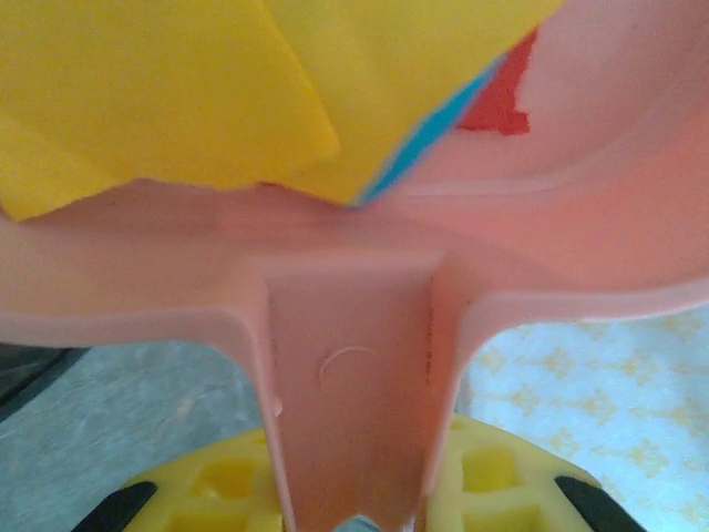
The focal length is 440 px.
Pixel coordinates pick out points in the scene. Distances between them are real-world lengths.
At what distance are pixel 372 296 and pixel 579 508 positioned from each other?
0.04 m

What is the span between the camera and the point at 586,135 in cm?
7.5

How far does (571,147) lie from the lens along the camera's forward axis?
0.07 metres

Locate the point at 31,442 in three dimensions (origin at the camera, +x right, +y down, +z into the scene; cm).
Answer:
(-22.0, 12.1, 29.8)

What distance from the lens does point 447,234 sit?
67 mm

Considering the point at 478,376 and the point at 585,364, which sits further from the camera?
the point at 478,376

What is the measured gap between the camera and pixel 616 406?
2.358 feet

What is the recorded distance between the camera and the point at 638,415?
698 millimetres

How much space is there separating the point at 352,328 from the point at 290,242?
0.62 inches

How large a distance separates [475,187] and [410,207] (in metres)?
0.01

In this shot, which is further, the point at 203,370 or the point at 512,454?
the point at 203,370

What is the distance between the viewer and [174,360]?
1.260 ft

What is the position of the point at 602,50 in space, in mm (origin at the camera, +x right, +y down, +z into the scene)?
(41, -35, 69)

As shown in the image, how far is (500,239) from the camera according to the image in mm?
66

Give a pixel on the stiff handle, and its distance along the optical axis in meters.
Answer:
[352,366], 0.064 meters

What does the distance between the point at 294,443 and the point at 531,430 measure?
0.86 m

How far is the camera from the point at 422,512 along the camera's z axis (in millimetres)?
64

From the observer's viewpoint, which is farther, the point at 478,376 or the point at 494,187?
the point at 478,376
